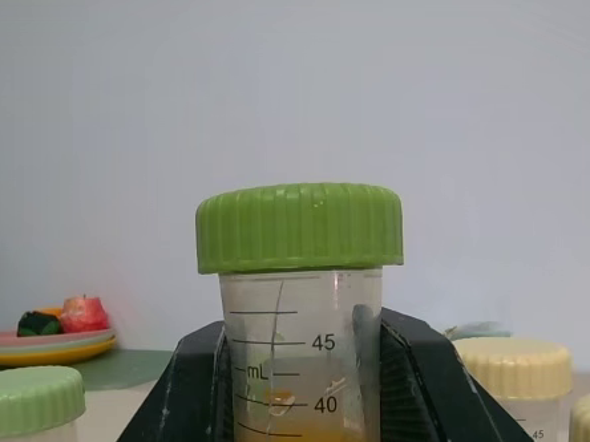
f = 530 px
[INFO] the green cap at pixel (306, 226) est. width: 0.012 meters
